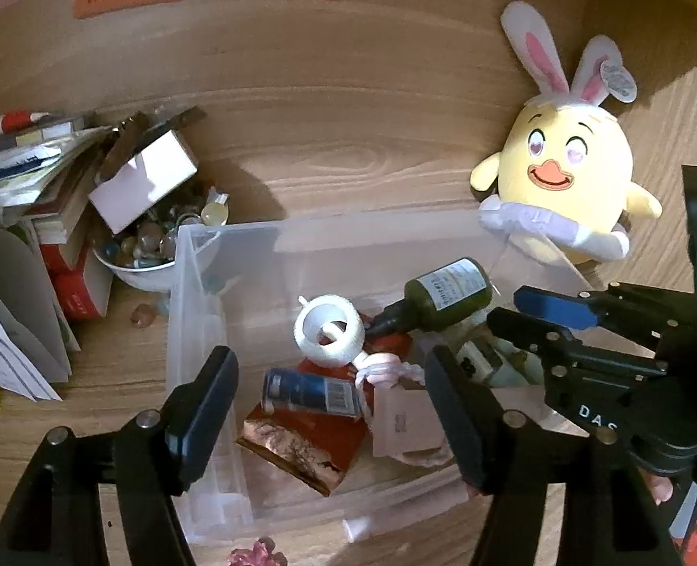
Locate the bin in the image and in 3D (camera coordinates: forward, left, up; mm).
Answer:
(333, 234), at (211, 10, 30)

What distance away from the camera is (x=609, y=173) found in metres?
0.235

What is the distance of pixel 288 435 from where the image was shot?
5.87 inches

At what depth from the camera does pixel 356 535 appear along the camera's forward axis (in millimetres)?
136

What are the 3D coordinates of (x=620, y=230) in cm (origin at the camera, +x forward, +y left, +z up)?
(26.4, -28.4, 4.9)

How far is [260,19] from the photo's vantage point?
0.191 meters

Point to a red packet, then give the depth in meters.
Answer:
(302, 441), 0.148 meters

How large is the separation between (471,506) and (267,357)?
6.34 inches

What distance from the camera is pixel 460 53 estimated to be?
0.857 ft

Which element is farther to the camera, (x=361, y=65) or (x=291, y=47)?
(x=361, y=65)

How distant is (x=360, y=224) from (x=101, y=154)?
0.196 meters

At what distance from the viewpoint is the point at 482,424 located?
0.244 feet

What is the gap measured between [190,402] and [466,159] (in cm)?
37.3

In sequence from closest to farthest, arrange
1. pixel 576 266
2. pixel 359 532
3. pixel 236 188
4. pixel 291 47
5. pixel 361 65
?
pixel 359 532
pixel 291 47
pixel 361 65
pixel 236 188
pixel 576 266

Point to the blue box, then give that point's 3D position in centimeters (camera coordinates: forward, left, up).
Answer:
(313, 391), at (16.7, 1.7, -5.6)

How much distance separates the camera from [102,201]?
17.1 centimetres

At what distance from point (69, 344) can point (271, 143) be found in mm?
232

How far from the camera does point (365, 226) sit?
21.4 cm

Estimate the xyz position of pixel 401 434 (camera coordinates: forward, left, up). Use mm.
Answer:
(149, -26, -72)

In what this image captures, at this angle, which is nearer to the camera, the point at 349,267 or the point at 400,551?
the point at 400,551
